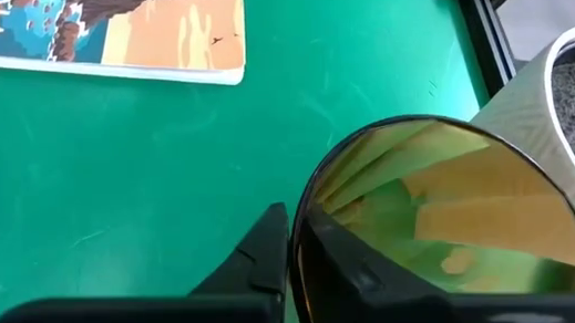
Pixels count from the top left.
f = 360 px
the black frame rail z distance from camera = 434mm.
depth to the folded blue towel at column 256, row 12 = Can't see any folded blue towel.
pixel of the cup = column 447, row 220
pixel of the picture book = column 93, row 21
